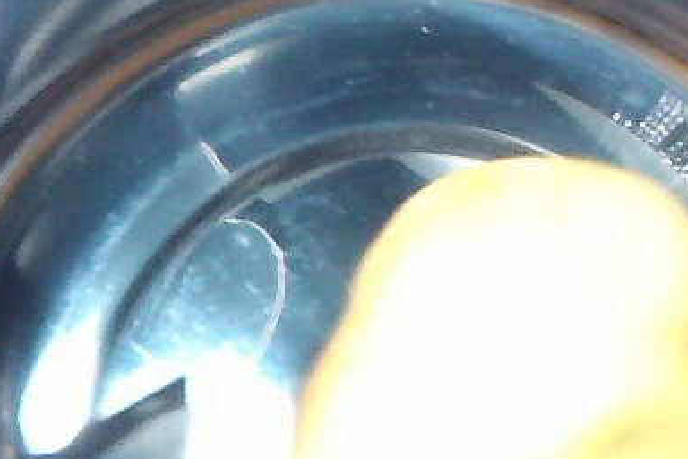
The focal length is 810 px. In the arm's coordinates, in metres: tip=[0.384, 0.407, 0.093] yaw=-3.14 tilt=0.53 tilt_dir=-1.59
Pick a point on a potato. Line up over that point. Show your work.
Potato: at (511, 413)
Going straight down, the gripper lands at: (452, 395)
Gap right in the picture ≈ 0.006 m
Gap up in the picture ≈ -0.001 m
Picture right, in the arm's axes = (cos(yaw), sin(yaw)) = (cos(-3.14), sin(-3.14)) = (-1.000, -0.002)
Picture up, in the arm's axes = (-sin(yaw), cos(yaw)) = (0.002, -1.000)
Move = gap right × picture right + gap up × picture up = 0.006 × (-1.000, -0.002) + (-0.001) × (0.002, -1.000) = (-0.006, 0.001) m
Target = tip + move = (0.384, 0.407) + (-0.006, 0.001) = (0.378, 0.408) m
Distance to move = √((-0.006)² + 0.001²) = 0.006 m
Lined up before the move (within 0.02 m)? 0.006 < 0.02, so yes
